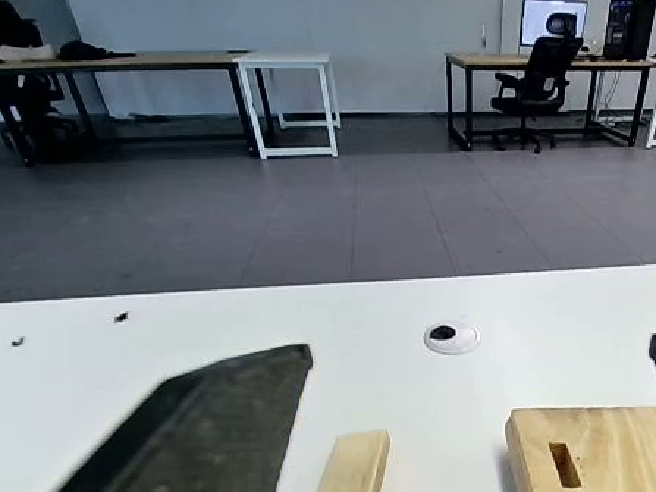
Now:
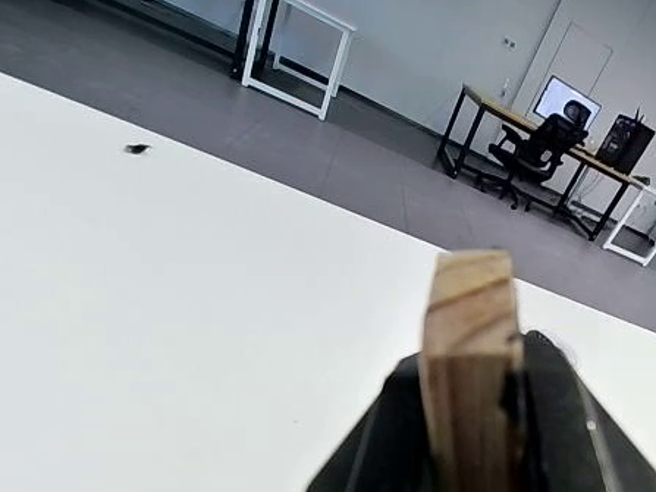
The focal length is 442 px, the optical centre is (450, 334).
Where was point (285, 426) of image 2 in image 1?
hidden
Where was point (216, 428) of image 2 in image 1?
out of view
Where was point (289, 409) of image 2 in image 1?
hidden
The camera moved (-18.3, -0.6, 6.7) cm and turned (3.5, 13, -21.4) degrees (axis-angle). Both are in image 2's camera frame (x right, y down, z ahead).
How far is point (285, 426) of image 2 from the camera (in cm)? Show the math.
In image 1: hidden, so can't triangulate
Depth by eye ≈ 21.5 cm
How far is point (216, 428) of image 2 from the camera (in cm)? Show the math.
In image 1: out of view, so can't triangulate
Depth by eye ≈ 19.9 cm
